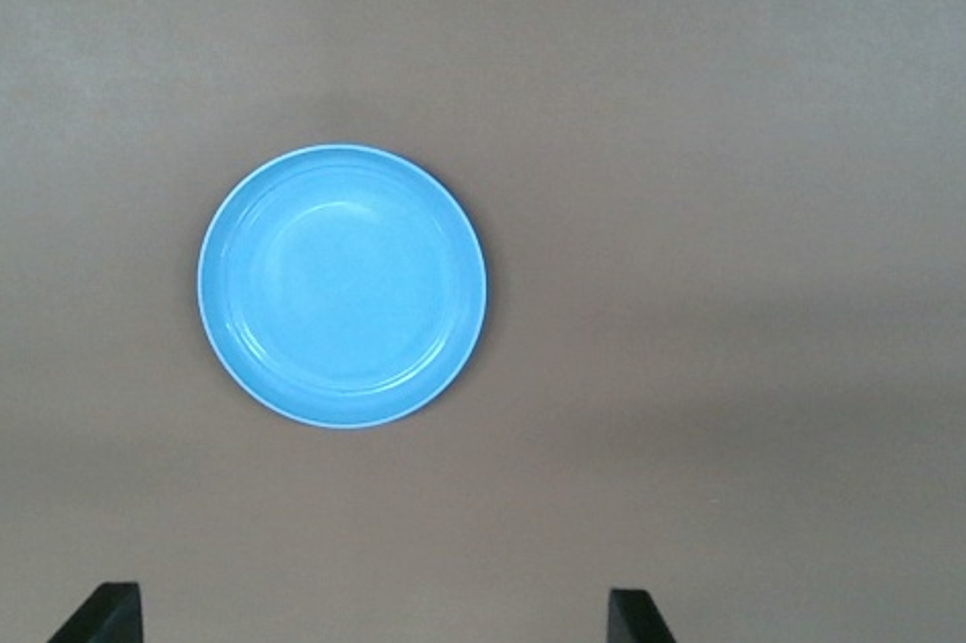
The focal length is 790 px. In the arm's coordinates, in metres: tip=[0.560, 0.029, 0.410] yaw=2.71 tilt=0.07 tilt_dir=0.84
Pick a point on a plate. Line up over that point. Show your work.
Plate: pixel (340, 266)
Spot straight below the gripper: (424, 295)
Error right in the image ~ -0.060 m
Error up in the image ~ 0.022 m
Image right, in the arm's axes = (cos(yaw), sin(yaw)) = (cos(2.71), sin(2.71)) = (-0.908, 0.418)
Image up, in the arm's axes = (-sin(yaw), cos(yaw)) = (-0.418, -0.908)
Move = error right * image right + error up * image up = -0.060 * (-0.908, 0.418) + 0.022 * (-0.418, -0.908) = (0.045, -0.045) m
New position = tip + move = (0.560, 0.029) + (0.045, -0.045) = (0.605, -0.016) m
Distance to move = sqrt(0.045**2 + (-0.045)**2) = 0.064 m
Lined up already (within 0.02 m)? 0.064 >= 0.02, so no
